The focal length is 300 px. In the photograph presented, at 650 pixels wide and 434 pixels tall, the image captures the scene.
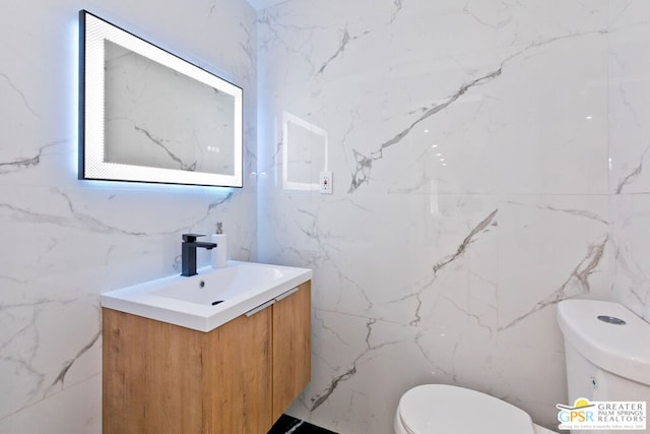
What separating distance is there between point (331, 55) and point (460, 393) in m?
1.63

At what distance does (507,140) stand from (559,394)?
102cm

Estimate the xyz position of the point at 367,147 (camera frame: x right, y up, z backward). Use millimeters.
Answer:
(206, 337, -1465)

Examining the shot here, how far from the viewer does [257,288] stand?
3.57 feet

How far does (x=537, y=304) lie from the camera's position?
1202 mm

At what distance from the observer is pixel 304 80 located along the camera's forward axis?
63.4 inches

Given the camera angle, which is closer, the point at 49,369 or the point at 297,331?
the point at 49,369

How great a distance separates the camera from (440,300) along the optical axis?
134cm

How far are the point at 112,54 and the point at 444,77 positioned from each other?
1271 mm

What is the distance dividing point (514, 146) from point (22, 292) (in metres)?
1.71

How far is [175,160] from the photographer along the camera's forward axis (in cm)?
124

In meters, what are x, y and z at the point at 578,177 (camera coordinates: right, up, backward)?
(0.96, 0.15, -1.14)

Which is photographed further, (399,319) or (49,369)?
(399,319)

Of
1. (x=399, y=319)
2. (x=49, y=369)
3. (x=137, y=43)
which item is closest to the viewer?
(x=49, y=369)

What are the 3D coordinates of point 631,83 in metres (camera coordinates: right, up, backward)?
(1.02, 0.44, -1.00)

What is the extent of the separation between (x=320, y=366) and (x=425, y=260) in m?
0.79

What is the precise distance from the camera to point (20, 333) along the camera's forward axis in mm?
812

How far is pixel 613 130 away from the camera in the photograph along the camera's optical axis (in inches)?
42.4

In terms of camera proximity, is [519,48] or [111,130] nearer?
[111,130]

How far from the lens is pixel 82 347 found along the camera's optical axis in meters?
0.95

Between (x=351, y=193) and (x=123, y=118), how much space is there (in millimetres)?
982

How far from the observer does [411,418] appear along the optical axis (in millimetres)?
1010

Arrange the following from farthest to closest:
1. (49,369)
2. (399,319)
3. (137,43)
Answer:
(399,319) > (137,43) > (49,369)
